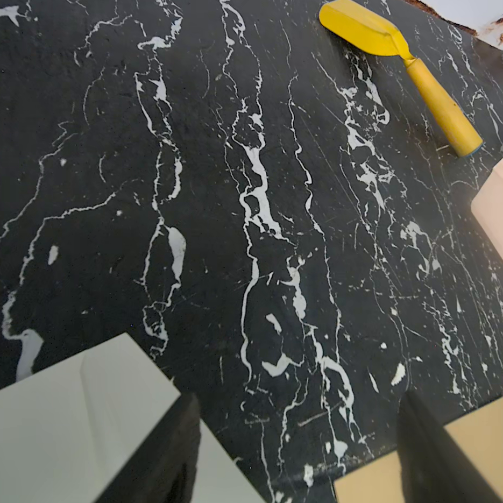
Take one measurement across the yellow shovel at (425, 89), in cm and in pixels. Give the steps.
Real span: about 19.3 cm
Endpoints: (333, 1), (481, 143)
Apparent span = sqrt((481 - 333)^2 + (143 - 1)^2) = 205 px
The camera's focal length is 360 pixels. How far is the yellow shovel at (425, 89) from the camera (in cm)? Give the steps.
Distance = focal length * real span / apparent span = 360 * 19.3 / 205 = 33.9 cm
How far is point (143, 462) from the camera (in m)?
0.070
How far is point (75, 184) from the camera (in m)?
0.177
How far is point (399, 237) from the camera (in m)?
0.272
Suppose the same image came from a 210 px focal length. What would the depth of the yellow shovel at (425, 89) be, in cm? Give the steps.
Distance = focal length * real span / apparent span = 210 * 19.3 / 205 = 19.8 cm
